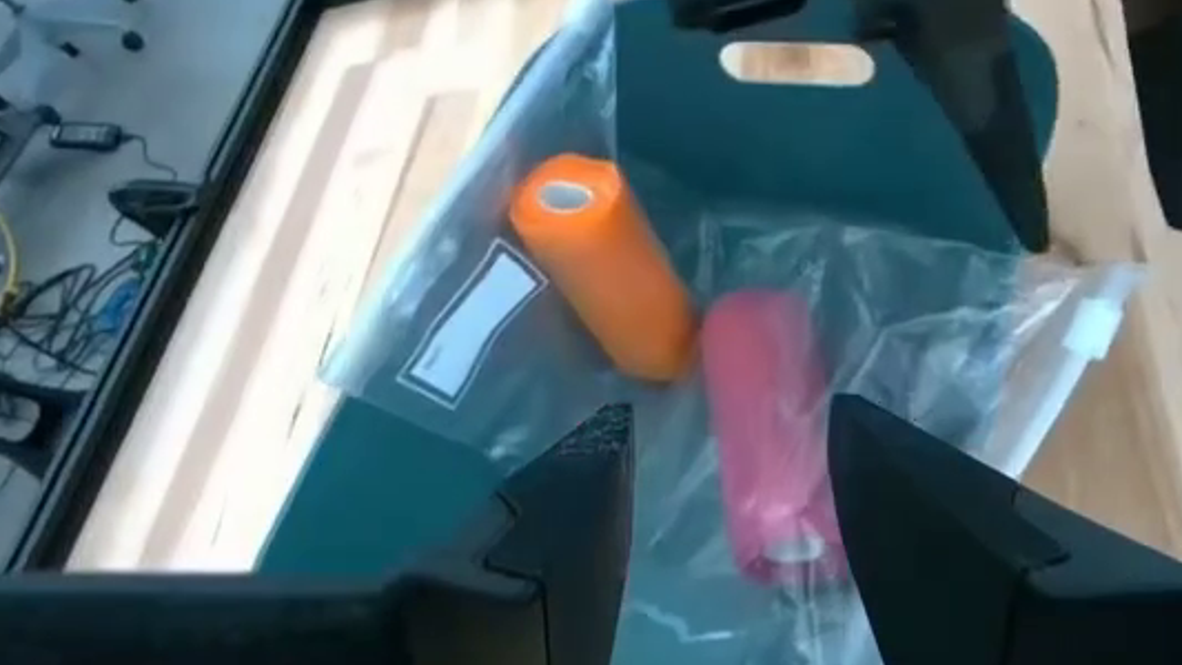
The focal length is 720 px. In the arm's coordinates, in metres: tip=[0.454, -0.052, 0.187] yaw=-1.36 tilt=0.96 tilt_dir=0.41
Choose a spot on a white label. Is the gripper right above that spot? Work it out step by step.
White label: at (504, 282)
Going straight down, the gripper lands at: (839, 635)
Error right in the image ≈ -0.091 m
Error up in the image ≈ 0.099 m
Image right, in the arm's axes = (cos(yaw), sin(yaw)) = (cos(-1.36), sin(-1.36)) = (0.209, -0.978)
Image up, in the arm's axes = (-sin(yaw), cos(yaw)) = (0.978, 0.209)
Move = error right * image right + error up * image up = -0.091 * (0.209, -0.978) + 0.099 * (0.978, 0.209) = (0.078, 0.110) m
Target = tip + move = (0.454, -0.052) + (0.078, 0.110) = (0.532, 0.058) m
Length of the move = sqrt(0.078^2 + 0.110^2) = 0.135 m
Lined up (within 0.02 m)? 0.135 >= 0.02, so no
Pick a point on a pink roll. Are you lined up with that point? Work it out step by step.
Pink roll: at (766, 384)
Going straight down, the gripper lands at: (839, 635)
Error right in the image ≈ -0.013 m
Error up in the image ≈ 0.077 m
Image right, in the arm's axes = (cos(yaw), sin(yaw)) = (cos(-1.36), sin(-1.36)) = (0.209, -0.978)
Image up, in the arm's axes = (-sin(yaw), cos(yaw)) = (0.978, 0.209)
Move = error right * image right + error up * image up = -0.013 * (0.209, -0.978) + 0.077 * (0.978, 0.209) = (0.073, 0.029) m
Target = tip + move = (0.454, -0.052) + (0.073, 0.029) = (0.527, -0.023) m
Length of the move = sqrt(0.073^2 + 0.029^2) = 0.079 m
Lined up (within 0.02 m)? 0.079 >= 0.02, so no
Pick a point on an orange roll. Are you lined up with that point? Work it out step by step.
Orange roll: at (579, 220)
Going straight down, the gripper lands at: (839, 635)
Error right in the image ≈ -0.065 m
Error up in the image ≈ 0.119 m
Image right, in the arm's axes = (cos(yaw), sin(yaw)) = (cos(-1.36), sin(-1.36)) = (0.209, -0.978)
Image up, in the arm's axes = (-sin(yaw), cos(yaw)) = (0.978, 0.209)
Move = error right * image right + error up * image up = -0.065 * (0.209, -0.978) + 0.119 * (0.978, 0.209) = (0.103, 0.088) m
Target = tip + move = (0.454, -0.052) + (0.103, 0.088) = (0.557, 0.036) m
Length of the move = sqrt(0.103^2 + 0.088^2) = 0.135 m
Lined up (within 0.02 m)? 0.135 >= 0.02, so no
